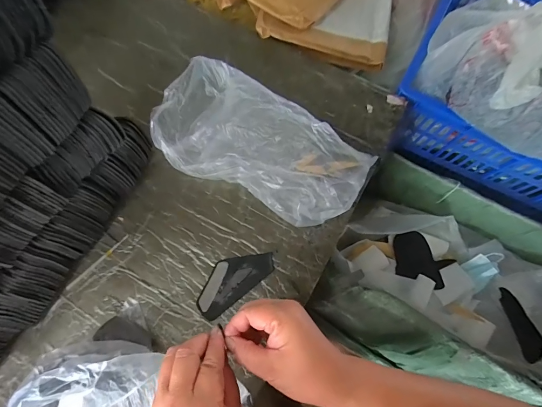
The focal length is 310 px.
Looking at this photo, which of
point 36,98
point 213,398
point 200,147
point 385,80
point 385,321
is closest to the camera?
point 213,398

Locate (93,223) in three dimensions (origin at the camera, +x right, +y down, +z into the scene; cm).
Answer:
(-29.9, 3.3, 48.4)

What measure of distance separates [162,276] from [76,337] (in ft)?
0.516

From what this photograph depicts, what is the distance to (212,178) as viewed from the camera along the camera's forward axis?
550 mm

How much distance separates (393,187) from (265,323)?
61.7 cm

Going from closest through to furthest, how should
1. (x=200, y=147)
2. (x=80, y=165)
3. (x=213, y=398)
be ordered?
(x=213, y=398), (x=80, y=165), (x=200, y=147)

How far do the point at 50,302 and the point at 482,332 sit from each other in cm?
81.7

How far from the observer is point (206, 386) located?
0.805ft

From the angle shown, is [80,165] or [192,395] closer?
[192,395]

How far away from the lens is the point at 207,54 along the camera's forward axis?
66.8 centimetres

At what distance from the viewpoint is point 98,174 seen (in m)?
0.456

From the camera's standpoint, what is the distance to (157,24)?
67.1 cm

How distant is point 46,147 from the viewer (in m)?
0.342

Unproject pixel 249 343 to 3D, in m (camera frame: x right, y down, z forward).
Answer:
(-0.022, 0.130, 0.283)

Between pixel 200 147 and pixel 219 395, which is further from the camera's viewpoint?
pixel 200 147

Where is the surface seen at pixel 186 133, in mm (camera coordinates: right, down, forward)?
(-153, -125, 530)

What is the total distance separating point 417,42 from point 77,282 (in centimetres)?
86.2

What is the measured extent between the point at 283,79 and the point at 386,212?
0.416 metres

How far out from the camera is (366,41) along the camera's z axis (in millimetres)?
702

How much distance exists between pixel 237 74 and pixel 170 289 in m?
0.410

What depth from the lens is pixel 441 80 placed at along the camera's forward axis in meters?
0.621

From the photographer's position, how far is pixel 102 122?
1.325 feet

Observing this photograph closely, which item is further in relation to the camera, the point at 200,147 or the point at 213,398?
the point at 200,147
